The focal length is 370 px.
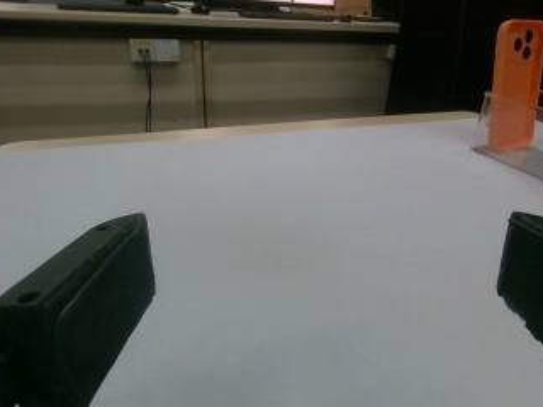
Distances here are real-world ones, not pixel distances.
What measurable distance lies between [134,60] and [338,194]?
4.090ft

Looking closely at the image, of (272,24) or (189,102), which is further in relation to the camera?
(189,102)

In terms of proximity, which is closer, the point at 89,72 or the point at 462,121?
the point at 462,121

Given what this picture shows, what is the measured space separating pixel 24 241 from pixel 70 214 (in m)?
0.04

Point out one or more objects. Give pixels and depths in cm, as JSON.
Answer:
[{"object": "case", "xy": [520, 83], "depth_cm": 44.4}]

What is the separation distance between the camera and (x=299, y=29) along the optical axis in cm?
131.6

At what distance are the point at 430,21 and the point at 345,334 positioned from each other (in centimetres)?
142.6

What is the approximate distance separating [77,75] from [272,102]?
30.00 inches

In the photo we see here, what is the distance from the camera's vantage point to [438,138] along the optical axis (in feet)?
1.61

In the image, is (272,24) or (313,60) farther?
(313,60)

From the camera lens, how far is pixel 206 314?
0.698ft

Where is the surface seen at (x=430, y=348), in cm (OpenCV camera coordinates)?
(8.6, 7.9, 19.5)

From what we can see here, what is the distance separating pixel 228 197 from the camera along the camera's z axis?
12.94 inches

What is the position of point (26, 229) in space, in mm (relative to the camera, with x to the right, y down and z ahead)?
(-179, 19, 277)

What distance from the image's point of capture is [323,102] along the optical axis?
5.756ft

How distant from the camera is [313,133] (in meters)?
0.48

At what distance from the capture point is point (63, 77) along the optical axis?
1289 millimetres

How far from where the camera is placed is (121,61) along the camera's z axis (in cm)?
133.5
